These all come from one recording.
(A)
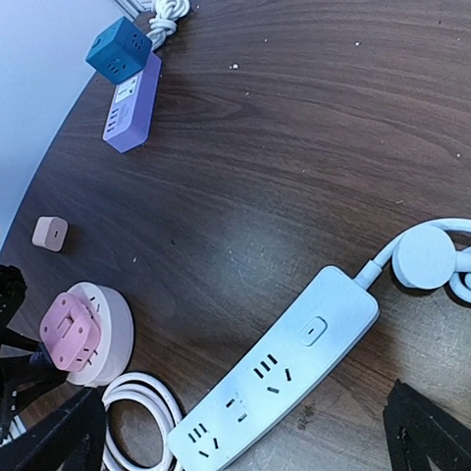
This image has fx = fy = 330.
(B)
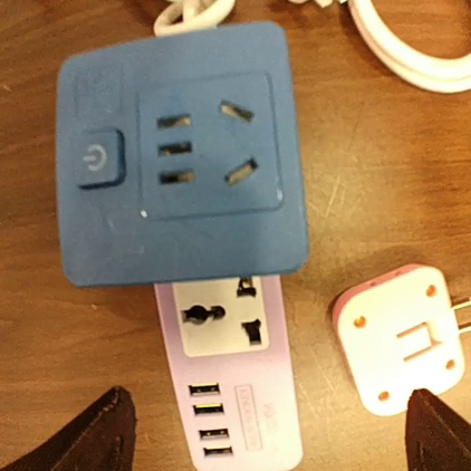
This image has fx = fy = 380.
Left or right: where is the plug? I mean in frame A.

Left

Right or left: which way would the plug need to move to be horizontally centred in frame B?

Left

